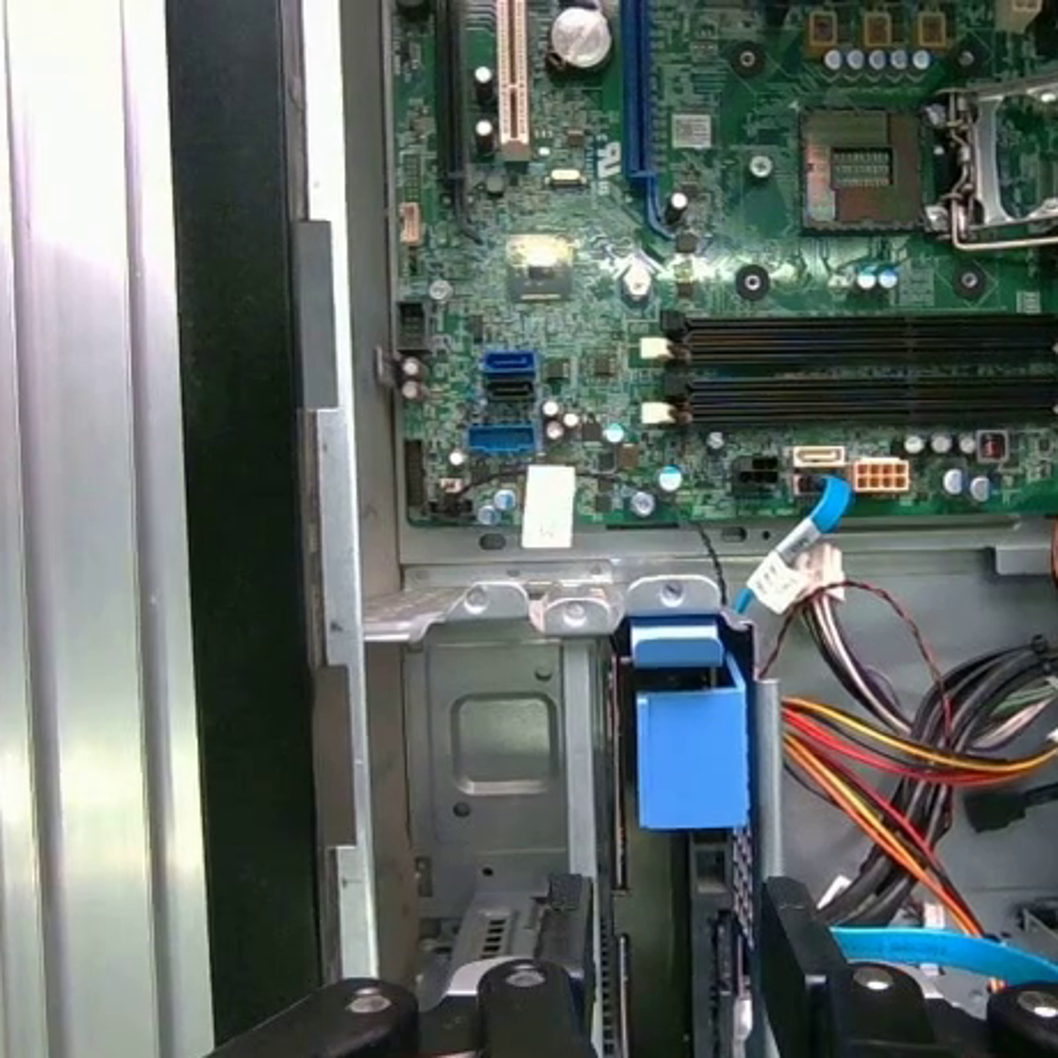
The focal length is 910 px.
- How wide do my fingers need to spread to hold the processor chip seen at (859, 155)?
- roughly 4.0 centimeters
